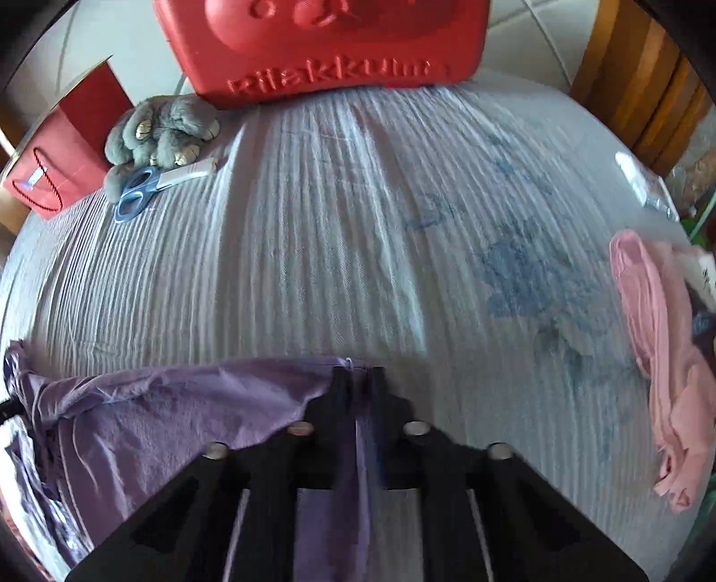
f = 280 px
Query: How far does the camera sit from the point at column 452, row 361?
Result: approx. 12.9 centimeters
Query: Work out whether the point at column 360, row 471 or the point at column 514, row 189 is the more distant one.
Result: the point at column 514, row 189
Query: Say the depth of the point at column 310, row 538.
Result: approx. 9.9 centimeters
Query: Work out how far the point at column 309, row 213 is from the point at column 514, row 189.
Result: approx. 15.0 centimeters
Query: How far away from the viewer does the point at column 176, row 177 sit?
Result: approx. 18.9 centimeters
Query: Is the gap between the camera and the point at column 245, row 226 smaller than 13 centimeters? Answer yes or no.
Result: no
